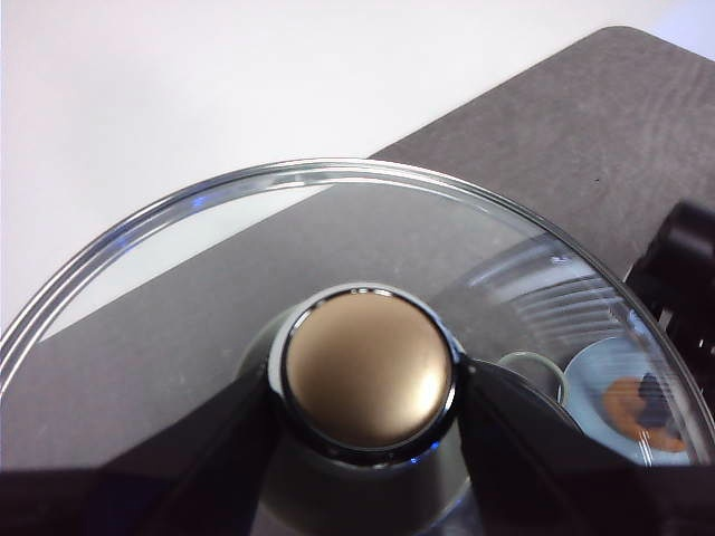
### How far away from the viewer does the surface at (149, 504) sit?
6.7 cm

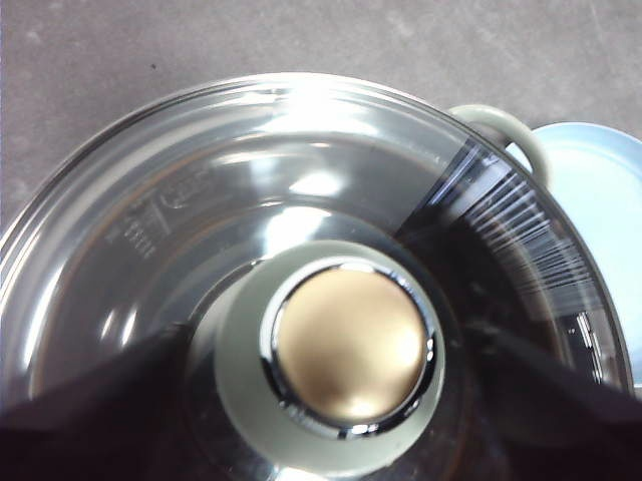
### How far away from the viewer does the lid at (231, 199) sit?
19.6 cm

